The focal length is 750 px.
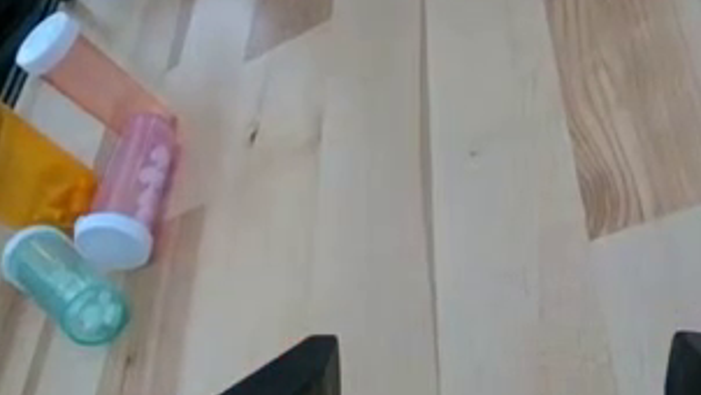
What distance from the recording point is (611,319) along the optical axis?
0.17 m

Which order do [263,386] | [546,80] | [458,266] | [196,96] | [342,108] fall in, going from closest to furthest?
[263,386], [458,266], [546,80], [342,108], [196,96]

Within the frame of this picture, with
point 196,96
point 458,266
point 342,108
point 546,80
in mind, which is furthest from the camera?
point 196,96

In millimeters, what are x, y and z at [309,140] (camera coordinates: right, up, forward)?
(-14, 20, 276)

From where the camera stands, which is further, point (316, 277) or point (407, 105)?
point (407, 105)

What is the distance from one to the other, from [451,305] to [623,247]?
0.156 feet

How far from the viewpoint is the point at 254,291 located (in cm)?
24.6

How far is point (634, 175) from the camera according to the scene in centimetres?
18.6

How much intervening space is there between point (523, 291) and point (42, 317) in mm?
211

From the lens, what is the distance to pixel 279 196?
0.27 meters

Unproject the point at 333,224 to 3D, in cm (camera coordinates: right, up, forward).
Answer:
(-0.5, -0.9, 24.2)

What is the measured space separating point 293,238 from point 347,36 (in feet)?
0.31

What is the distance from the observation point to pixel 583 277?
0.582 feet

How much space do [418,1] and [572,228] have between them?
132 mm

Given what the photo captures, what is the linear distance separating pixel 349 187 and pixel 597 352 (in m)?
0.11

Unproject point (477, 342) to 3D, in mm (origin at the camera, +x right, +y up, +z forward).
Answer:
(32, -37, 185)

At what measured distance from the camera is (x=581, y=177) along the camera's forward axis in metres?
0.20

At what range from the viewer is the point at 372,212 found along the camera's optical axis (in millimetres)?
235

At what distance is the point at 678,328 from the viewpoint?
15.6 centimetres

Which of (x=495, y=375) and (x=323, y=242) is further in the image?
(x=323, y=242)

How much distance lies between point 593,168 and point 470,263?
4.2cm

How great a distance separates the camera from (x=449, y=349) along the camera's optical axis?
0.620 ft

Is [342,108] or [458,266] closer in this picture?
[458,266]
